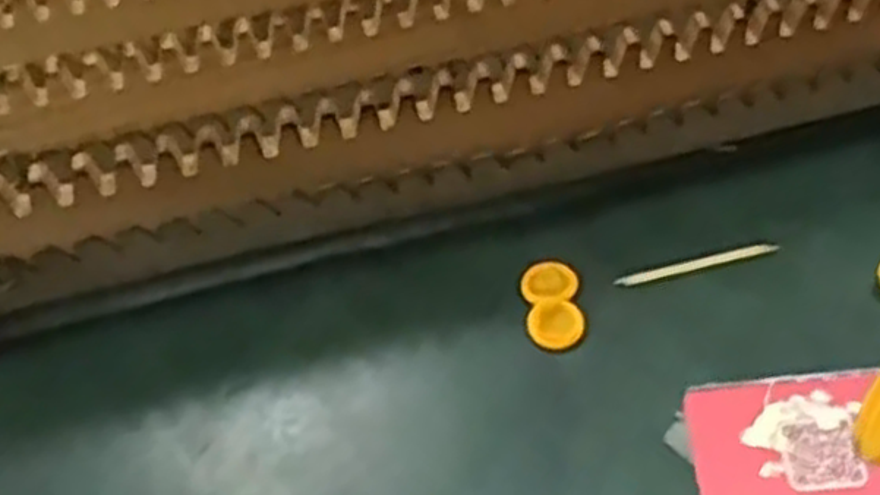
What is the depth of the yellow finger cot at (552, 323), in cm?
40.5
